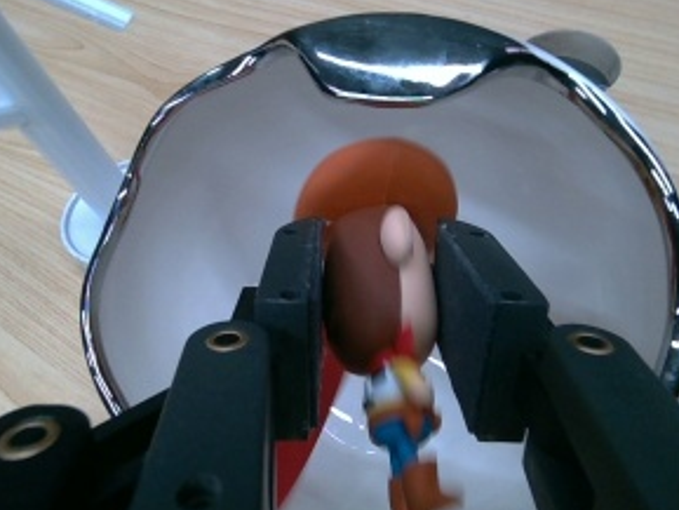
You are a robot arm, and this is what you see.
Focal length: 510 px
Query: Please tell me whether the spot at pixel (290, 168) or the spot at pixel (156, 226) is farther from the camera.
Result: The spot at pixel (290, 168)
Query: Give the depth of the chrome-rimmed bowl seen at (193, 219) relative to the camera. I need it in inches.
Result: 6.0 inches
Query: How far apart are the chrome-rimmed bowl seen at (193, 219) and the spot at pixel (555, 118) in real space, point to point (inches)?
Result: 4.0 inches
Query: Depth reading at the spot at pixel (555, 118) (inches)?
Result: 4.4 inches
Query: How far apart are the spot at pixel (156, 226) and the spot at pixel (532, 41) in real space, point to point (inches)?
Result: 8.7 inches
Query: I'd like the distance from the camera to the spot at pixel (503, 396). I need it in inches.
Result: 3.1 inches
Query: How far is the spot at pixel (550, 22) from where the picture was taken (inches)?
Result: 10.6 inches
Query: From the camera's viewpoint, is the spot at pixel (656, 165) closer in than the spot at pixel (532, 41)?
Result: Yes
